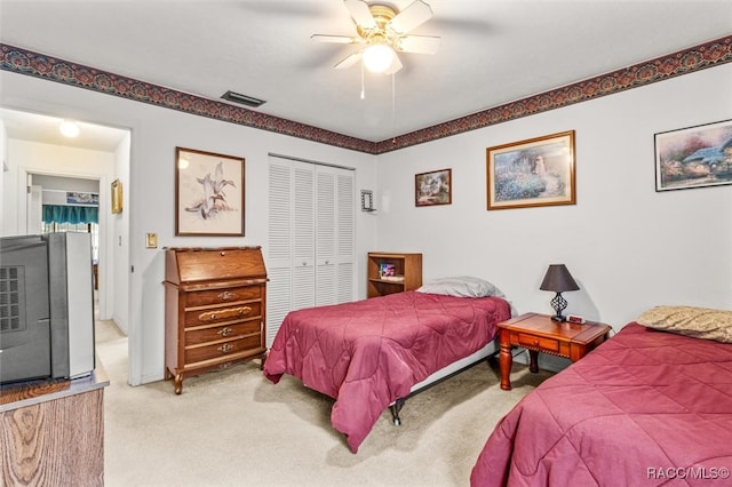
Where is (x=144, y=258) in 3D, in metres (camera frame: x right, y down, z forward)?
(-1.90, 0.13, 3.09)

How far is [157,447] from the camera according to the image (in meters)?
2.13

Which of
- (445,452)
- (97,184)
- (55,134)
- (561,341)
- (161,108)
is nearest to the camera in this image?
(445,452)

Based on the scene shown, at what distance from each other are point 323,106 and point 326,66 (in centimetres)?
87

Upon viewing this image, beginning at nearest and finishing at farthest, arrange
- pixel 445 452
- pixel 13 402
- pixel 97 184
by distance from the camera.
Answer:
pixel 13 402, pixel 445 452, pixel 97 184

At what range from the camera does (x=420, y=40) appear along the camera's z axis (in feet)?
6.93

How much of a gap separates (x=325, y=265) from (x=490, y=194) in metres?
2.09

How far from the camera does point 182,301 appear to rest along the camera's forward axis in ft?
9.34

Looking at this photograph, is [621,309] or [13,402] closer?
[13,402]

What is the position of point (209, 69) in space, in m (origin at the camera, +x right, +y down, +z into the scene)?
(-1.21, -1.36, 2.80)

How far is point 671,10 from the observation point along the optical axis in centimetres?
209

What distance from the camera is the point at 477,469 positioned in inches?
59.2

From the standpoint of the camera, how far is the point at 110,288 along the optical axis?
5.35m

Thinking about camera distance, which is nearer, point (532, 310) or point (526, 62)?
point (526, 62)

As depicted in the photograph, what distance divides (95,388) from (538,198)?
343 centimetres

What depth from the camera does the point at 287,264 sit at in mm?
4094

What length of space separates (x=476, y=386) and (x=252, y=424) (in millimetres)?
1774

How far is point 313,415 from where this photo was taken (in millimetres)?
2498

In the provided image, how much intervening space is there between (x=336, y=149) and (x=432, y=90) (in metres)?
1.67

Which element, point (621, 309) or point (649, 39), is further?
point (621, 309)

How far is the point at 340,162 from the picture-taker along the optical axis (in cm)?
459

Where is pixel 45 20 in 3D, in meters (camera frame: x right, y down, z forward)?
(-1.94, -1.35, 2.18)

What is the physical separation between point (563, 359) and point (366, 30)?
10.3ft
